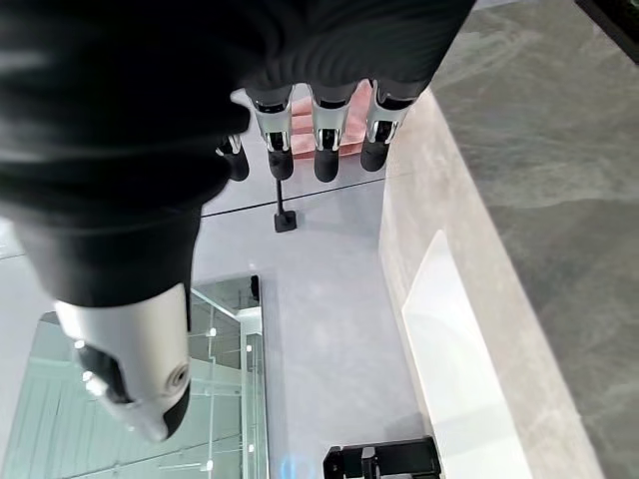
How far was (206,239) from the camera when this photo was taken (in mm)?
828

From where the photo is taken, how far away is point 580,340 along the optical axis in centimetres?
16.0

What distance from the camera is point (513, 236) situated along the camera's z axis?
188mm

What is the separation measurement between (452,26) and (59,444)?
95.2 cm

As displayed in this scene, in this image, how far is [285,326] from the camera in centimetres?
68.8

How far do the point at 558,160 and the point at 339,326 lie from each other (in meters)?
0.507

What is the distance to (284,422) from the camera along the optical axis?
613 millimetres

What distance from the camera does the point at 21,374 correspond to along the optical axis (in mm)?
742

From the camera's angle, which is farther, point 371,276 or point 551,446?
point 371,276

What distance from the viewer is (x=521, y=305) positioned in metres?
0.177

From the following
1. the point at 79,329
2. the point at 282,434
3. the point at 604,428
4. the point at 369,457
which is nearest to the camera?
the point at 79,329

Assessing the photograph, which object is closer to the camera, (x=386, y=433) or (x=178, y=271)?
(x=178, y=271)

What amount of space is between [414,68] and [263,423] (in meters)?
0.663

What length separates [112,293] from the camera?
0.067 metres

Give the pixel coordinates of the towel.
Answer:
(354, 120)

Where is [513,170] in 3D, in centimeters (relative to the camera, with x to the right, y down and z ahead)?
(14.0, -5.7, 20.9)

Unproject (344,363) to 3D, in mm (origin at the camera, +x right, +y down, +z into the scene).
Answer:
(85, 214, 627)

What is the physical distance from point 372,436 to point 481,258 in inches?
18.83
